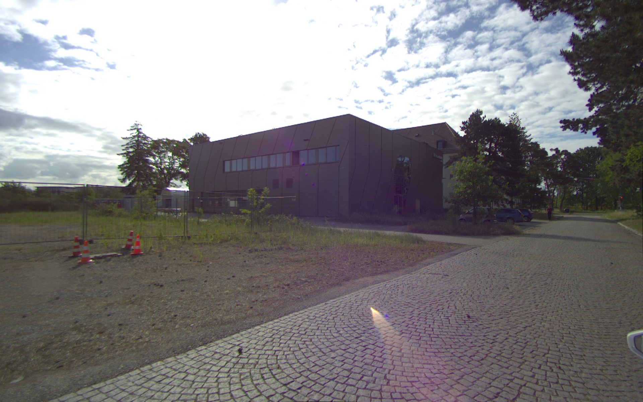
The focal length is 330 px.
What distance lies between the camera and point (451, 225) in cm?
1899

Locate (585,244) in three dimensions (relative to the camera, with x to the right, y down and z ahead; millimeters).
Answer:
(10109, 1505, 12727)

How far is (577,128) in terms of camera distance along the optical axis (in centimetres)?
3138

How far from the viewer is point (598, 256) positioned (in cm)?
946

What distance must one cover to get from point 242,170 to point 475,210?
29481 mm

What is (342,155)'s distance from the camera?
32.9 meters

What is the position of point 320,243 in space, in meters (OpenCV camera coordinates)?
(-0.11, 1.40, 11.97)

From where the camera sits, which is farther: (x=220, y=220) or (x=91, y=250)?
(x=220, y=220)

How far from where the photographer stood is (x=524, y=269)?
765 cm

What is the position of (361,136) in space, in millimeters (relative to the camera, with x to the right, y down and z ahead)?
(3977, -6808, 34728)

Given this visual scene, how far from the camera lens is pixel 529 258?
908 cm

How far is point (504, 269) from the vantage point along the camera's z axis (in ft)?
24.2

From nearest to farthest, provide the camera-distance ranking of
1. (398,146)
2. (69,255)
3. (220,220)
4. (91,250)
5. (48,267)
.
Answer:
(48,267)
(69,255)
(91,250)
(220,220)
(398,146)

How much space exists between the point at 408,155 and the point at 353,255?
36.9m

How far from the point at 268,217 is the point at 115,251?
38.9 ft

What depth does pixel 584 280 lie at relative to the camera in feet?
21.6

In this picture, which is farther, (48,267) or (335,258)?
(335,258)

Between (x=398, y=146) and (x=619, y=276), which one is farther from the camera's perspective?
(x=398, y=146)

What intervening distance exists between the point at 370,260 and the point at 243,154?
121ft

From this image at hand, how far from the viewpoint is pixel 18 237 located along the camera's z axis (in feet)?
40.4

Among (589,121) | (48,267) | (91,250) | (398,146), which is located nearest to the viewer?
(48,267)

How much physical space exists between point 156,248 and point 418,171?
137ft

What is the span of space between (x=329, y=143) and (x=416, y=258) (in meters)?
26.3
